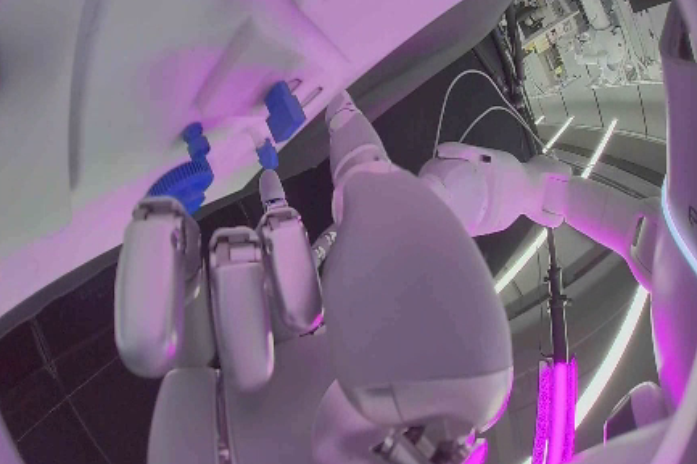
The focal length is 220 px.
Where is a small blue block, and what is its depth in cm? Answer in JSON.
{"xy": [285, 110], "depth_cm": 11.8}
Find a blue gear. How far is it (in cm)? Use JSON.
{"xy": [179, 181], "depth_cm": 12.9}
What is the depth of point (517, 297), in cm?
246.3
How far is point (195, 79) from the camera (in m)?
0.076
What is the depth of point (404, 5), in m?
0.119
